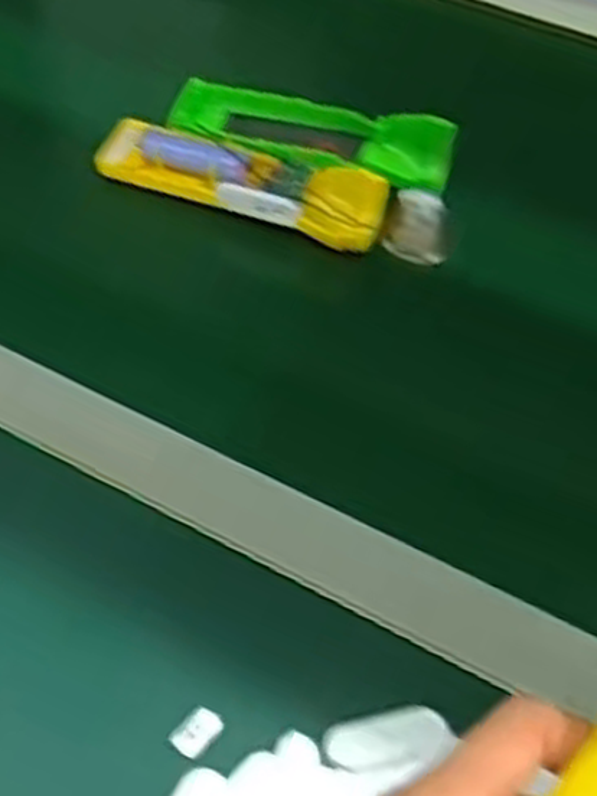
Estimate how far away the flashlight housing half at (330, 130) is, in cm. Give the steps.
Endpoints: (167, 113), (452, 160)
True size ~ 17.0 cm
Apparent size = sqrt((452 - 167)**2 + (160 - 113)**2) = 289 px
Focal length ~ 1060 px
Distance from the camera = focal length * true size / apparent size = 1060 * 17.0 / 289 = 62.4 cm
